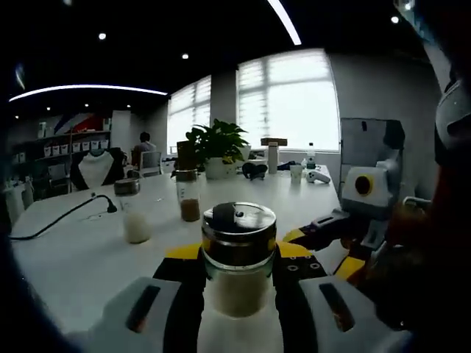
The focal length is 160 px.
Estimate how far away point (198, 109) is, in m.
3.170
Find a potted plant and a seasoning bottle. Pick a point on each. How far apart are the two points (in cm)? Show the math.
Potted plant: pixel (216, 143), depth ≈ 89.0 cm
Seasoning bottle: pixel (239, 229), depth ≈ 7.6 cm
Gap in the image plane ≈ 25.6 cm
Depth gap = 89.0 - 7.6 = 81.4 cm
Straight-line distance = √(gap in the image plane² + depth gap²) = √(25.6² + 81.4²) = 85.3 cm
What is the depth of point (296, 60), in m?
1.896
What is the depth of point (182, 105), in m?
3.471
